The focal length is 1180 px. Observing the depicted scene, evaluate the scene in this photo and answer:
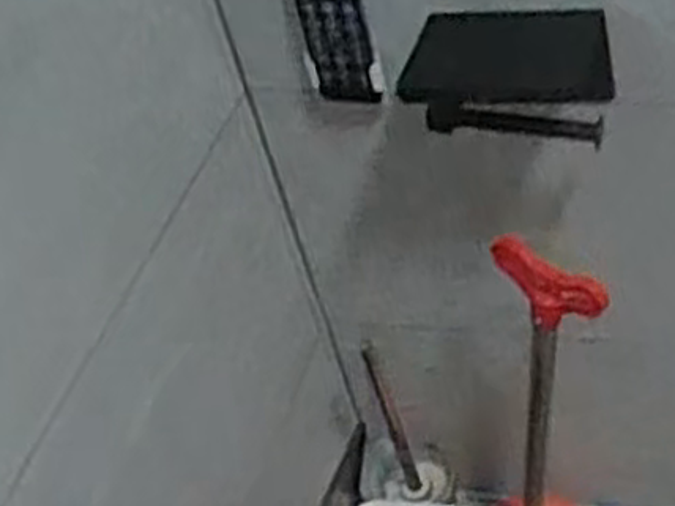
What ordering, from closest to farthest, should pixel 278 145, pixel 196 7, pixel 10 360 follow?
pixel 10 360 → pixel 196 7 → pixel 278 145

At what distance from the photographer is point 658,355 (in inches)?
43.56

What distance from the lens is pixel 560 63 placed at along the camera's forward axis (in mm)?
856

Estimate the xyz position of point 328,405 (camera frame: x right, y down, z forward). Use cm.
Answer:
(-0.4, 13.9, 110.6)

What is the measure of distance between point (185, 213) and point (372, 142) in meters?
0.18

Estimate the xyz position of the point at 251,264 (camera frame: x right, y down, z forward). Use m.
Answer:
(-0.066, 0.008, 0.991)

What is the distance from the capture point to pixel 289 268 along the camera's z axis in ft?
3.45

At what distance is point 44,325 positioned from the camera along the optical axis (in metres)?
0.79

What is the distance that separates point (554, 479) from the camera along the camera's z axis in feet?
4.03

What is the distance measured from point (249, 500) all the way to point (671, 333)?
41.0 centimetres

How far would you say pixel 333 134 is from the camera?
1004 mm

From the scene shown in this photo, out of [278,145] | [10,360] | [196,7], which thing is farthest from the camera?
[278,145]

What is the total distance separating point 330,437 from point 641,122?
411mm

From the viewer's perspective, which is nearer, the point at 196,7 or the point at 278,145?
the point at 196,7

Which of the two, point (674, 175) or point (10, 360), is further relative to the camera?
point (674, 175)

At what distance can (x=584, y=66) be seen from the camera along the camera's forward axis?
855 millimetres

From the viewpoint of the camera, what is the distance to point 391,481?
4.186 feet

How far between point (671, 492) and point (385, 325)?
1.190 ft

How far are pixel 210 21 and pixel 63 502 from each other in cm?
36.6

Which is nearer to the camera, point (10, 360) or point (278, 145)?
point (10, 360)

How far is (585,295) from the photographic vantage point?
0.92 meters

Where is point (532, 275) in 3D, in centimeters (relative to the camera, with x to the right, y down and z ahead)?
(15.5, 1.8, 92.6)
